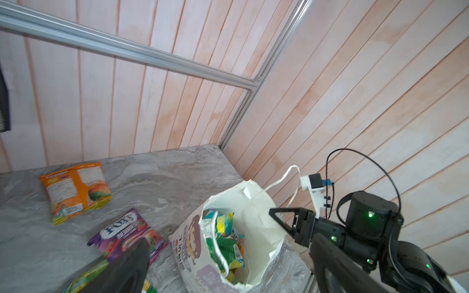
The side-to-side move that centers the gripper on the purple snack pouch located at <121, 234> is 0.272 m left.
Counting only the direction the gripper points, the purple snack pouch located at <121, 234> is ahead of the jaw tips by 0.214 m.
